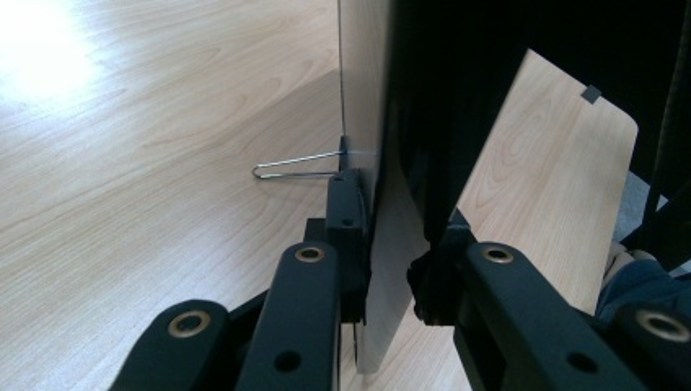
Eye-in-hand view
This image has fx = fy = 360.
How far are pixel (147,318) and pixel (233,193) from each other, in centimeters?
9.9 centimeters
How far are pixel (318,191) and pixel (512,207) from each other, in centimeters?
18.9 centimeters
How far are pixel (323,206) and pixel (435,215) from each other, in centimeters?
21.4 centimeters
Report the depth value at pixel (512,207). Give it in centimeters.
33.6 centimeters
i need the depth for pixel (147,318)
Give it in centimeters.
20.3 centimeters
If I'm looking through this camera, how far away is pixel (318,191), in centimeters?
28.5 centimeters
